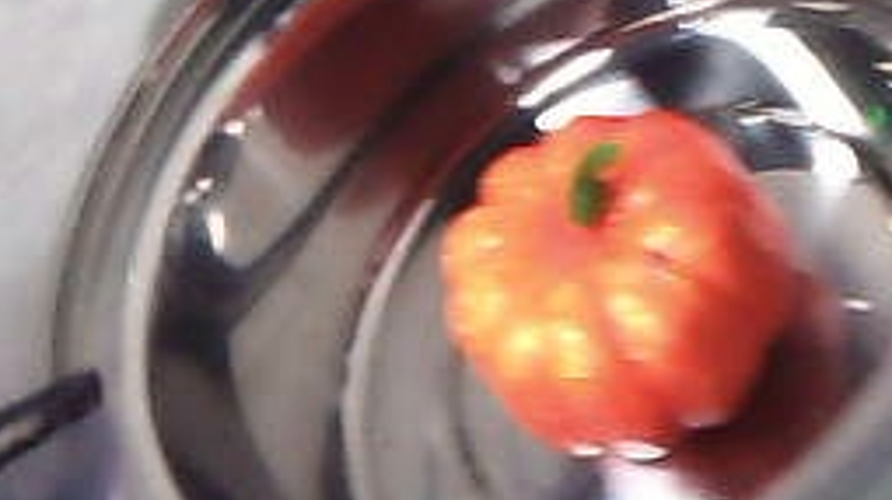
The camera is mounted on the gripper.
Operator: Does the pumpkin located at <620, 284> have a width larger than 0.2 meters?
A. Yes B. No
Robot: B
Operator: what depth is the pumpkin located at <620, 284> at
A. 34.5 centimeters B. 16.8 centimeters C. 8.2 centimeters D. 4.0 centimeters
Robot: A
